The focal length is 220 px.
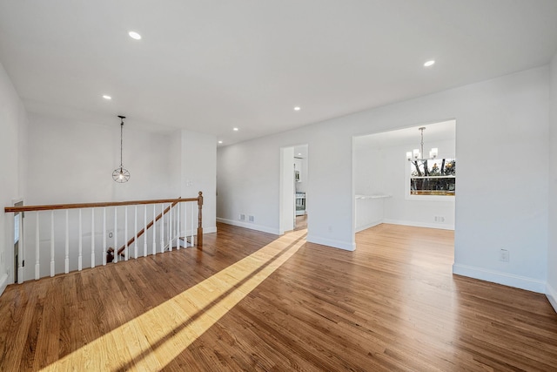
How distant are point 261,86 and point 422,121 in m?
2.46

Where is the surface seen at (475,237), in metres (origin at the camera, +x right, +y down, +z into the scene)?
(2.63, 0.68, 2.95)

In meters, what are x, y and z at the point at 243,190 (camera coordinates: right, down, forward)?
(-1.04, 0.13, 6.51)

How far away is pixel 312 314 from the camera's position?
211 cm

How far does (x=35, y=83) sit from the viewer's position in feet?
9.87

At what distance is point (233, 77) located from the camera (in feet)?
9.17

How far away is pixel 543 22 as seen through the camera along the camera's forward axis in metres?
1.86

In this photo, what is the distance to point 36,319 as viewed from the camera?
77.7 inches

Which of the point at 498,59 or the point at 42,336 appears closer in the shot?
the point at 42,336

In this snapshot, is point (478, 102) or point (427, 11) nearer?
point (427, 11)

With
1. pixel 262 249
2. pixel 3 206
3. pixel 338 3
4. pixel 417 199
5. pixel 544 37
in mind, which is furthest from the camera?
pixel 417 199

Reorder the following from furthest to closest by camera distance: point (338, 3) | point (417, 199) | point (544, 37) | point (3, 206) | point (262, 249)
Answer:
1. point (417, 199)
2. point (262, 249)
3. point (3, 206)
4. point (544, 37)
5. point (338, 3)

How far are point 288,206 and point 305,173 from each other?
4.43 m

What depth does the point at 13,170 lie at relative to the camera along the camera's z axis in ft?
10.4

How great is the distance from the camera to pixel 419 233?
5.63 meters

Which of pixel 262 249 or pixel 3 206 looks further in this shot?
pixel 262 249

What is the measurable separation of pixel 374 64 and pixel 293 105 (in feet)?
4.94

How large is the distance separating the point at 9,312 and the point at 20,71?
8.89 feet

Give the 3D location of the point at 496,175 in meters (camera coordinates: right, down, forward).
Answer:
(2.76, -0.13, 2.80)

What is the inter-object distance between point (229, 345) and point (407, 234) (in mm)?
5288

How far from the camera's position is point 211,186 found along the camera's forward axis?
5852 millimetres

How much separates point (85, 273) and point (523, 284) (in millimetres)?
5535

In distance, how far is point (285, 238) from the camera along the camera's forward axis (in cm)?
516
